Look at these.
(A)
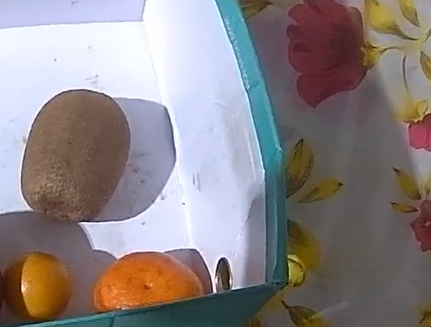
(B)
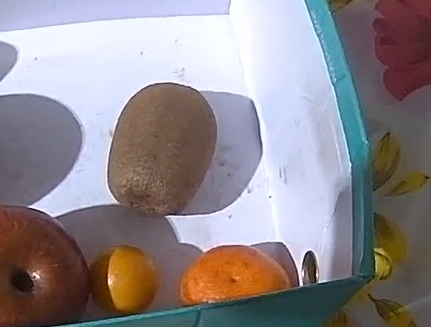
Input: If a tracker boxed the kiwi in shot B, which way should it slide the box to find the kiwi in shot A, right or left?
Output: Left
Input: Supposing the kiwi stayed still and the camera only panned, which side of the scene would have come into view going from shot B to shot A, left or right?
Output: Right
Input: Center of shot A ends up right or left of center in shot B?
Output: Right
